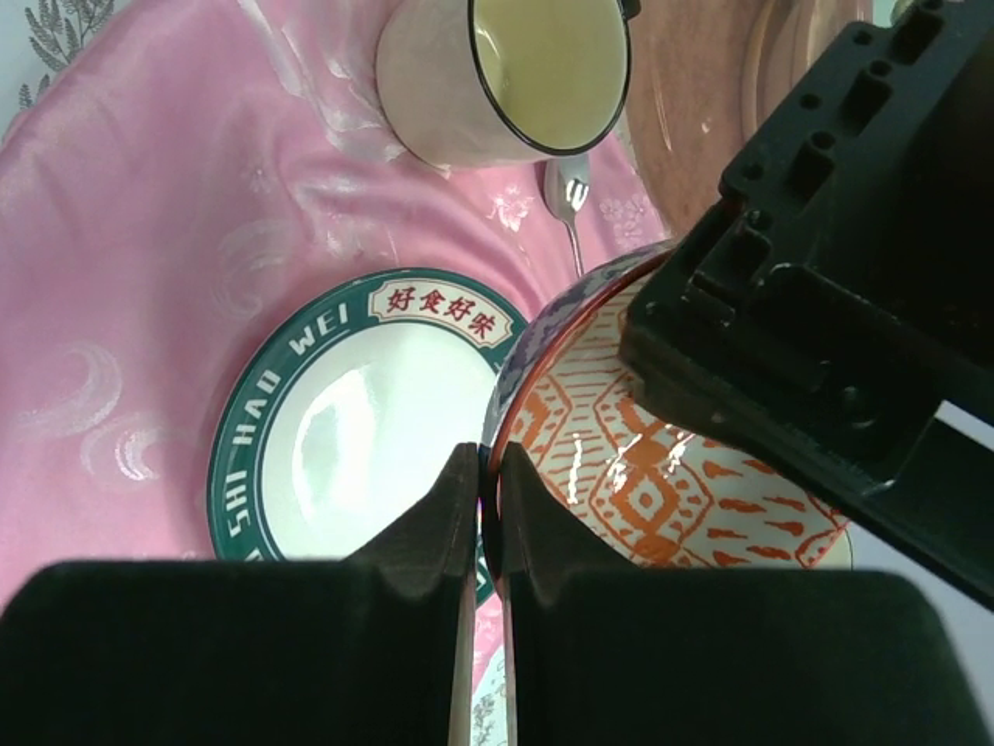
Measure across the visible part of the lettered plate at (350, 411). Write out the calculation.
Actual size ≈ 17.3 cm
Edge pixels: (215, 548), (478, 284)
Apparent size = √((478 − 215)² + (548 − 284)²) = 373 px
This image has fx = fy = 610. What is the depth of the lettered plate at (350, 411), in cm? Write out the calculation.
Distance from the camera = focal length × actual size / apparent size = 610 × 17.3 / 373 = 28.3 cm
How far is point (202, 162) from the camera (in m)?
0.24
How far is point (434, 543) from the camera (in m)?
0.09
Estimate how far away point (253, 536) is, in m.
0.27
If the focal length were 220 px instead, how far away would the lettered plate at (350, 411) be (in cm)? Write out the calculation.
Distance from the camera = focal length × actual size / apparent size = 220 × 17.3 / 373 = 10.2 cm
